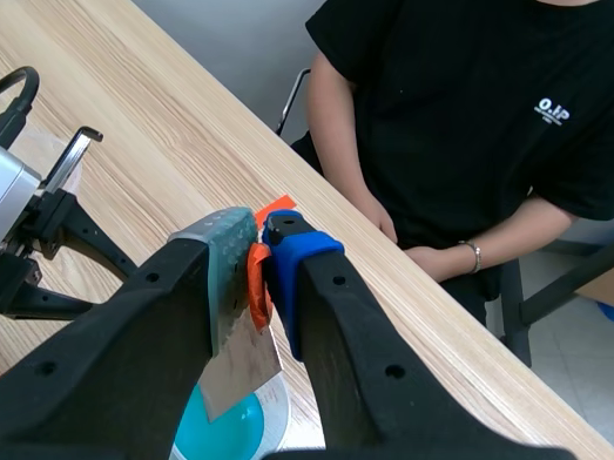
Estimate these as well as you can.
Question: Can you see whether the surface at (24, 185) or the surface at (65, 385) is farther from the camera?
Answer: The surface at (24, 185).

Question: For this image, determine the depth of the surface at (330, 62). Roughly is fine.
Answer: 29 inches.

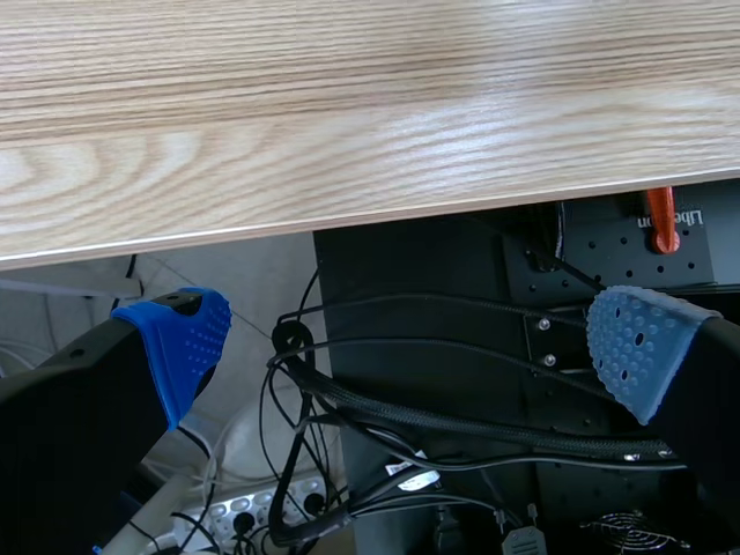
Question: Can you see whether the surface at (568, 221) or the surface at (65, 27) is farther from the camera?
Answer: The surface at (568, 221).

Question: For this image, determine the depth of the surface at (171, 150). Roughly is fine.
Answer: 6 inches.

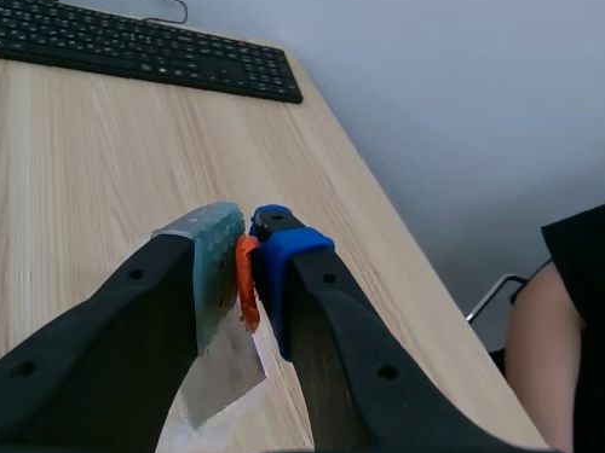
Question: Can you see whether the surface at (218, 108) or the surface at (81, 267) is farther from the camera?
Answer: The surface at (218, 108).

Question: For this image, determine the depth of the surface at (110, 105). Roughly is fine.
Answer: 19 inches.

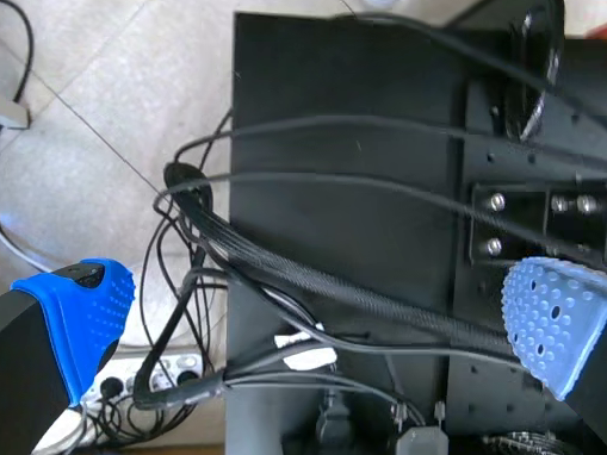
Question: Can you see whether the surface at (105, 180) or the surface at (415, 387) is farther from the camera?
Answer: The surface at (105, 180).

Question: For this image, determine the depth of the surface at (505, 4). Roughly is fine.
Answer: 14 inches.

